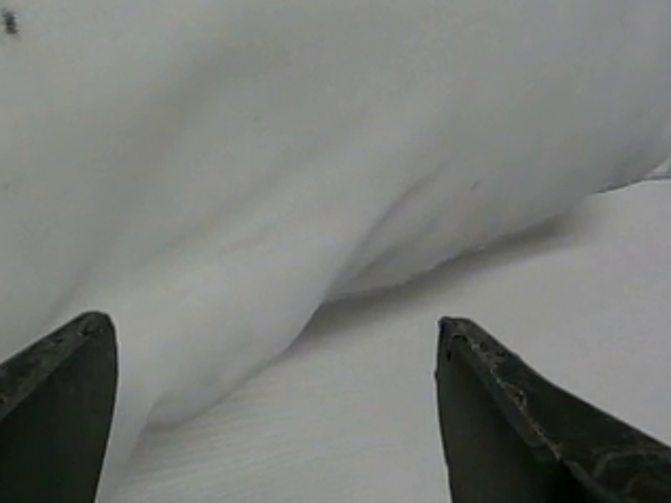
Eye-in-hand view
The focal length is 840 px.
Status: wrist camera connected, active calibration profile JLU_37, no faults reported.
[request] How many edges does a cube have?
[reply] Twelve edges
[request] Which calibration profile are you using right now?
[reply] JLU_37
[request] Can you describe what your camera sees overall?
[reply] A soft white material with folds and a few small dark marks fills the upper and left part of the view. It lies on a pale, flat surface. Two dark, worn gripper fingers show at the lower left and lower right.
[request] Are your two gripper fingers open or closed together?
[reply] Open, spread apart
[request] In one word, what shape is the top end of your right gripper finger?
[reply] Rounded
[request] Depth of the spot at pixel [128, 22] from the viewer? [m]
[reply] about 0.18 m
